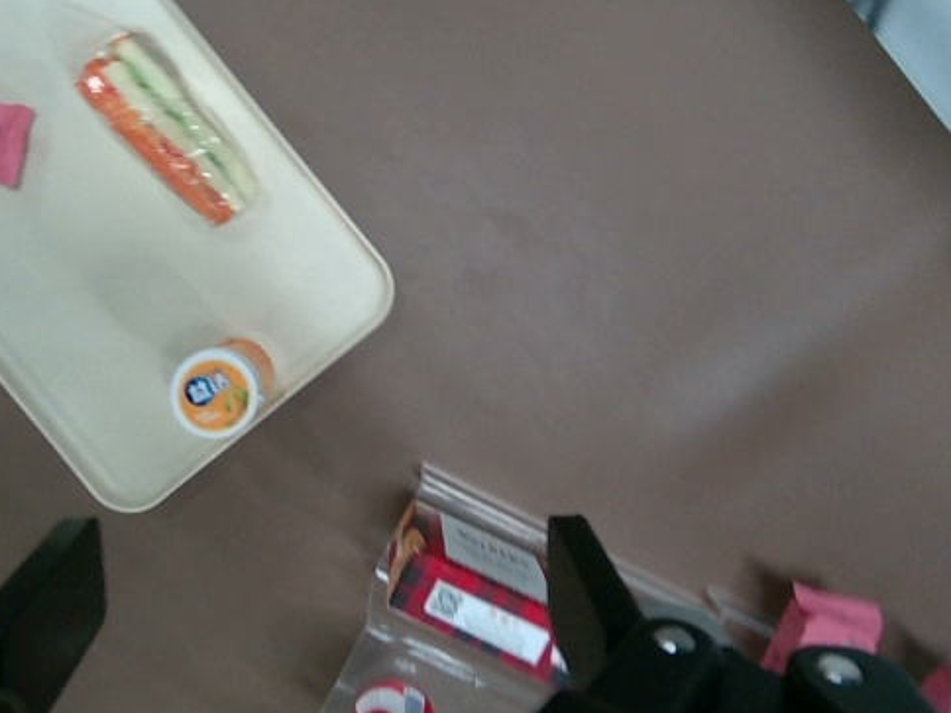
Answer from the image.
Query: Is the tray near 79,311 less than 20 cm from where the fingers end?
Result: no
